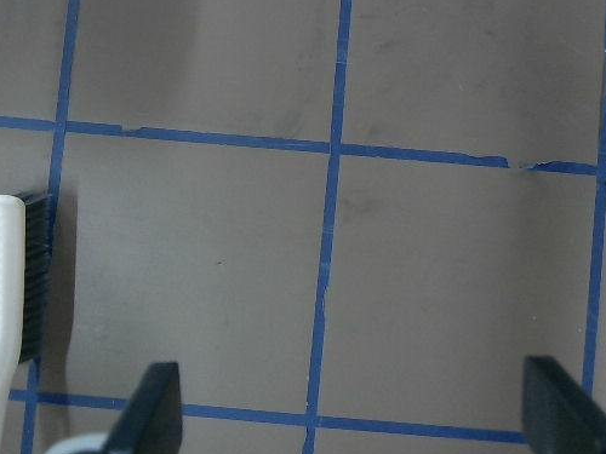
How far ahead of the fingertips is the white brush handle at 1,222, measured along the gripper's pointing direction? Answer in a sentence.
Ignoring sideways offset, the white brush handle at 1,222 is ahead of the fingertips along the approach axis by 28.3 centimetres.

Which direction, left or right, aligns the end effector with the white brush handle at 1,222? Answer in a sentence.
Relative to the gripper, the white brush handle at 1,222 is on the left.

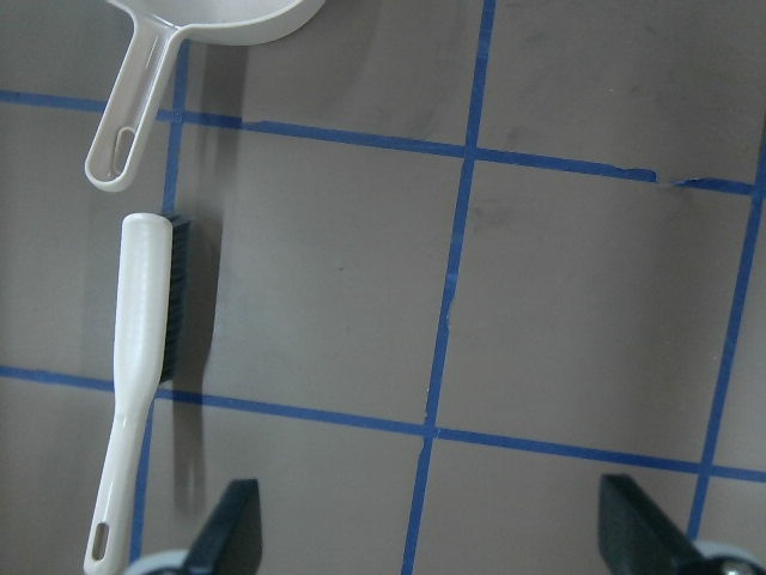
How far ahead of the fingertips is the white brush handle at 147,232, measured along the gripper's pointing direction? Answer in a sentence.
Ignoring sideways offset, the white brush handle at 147,232 is ahead of the fingertips along the approach axis by 27.0 centimetres.

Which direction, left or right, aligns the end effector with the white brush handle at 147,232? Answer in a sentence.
Relative to the gripper, the white brush handle at 147,232 is on the left.

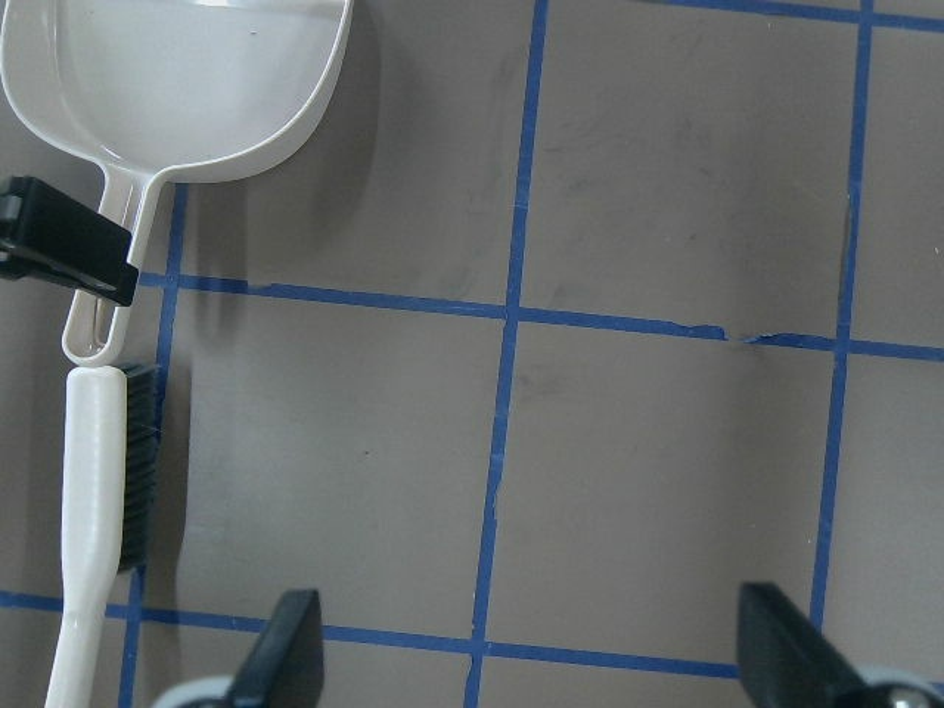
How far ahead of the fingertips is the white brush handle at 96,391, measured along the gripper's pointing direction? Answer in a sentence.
Ignoring sideways offset, the white brush handle at 96,391 is ahead of the fingertips along the approach axis by 27.8 centimetres.

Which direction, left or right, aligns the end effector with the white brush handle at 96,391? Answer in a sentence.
Relative to the gripper, the white brush handle at 96,391 is on the left.

